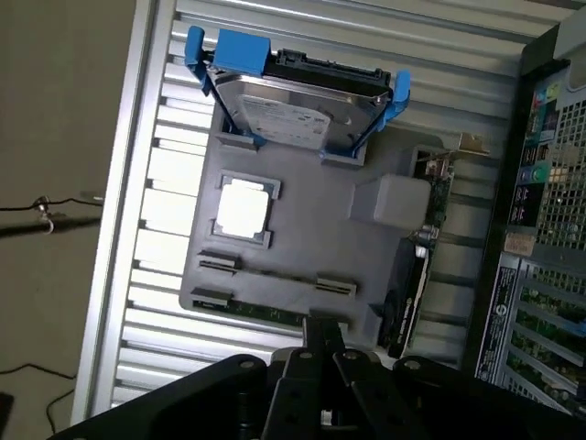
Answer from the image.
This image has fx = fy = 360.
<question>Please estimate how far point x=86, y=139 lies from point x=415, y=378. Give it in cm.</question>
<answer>138.3 centimetres</answer>
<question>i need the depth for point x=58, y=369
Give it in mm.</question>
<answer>1269 millimetres</answer>
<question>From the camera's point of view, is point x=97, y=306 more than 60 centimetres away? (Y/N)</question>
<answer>N</answer>
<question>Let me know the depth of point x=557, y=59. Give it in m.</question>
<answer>0.285 metres</answer>
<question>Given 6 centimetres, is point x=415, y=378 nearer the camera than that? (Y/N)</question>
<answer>N</answer>
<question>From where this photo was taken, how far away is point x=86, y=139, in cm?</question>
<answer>122.0 centimetres</answer>
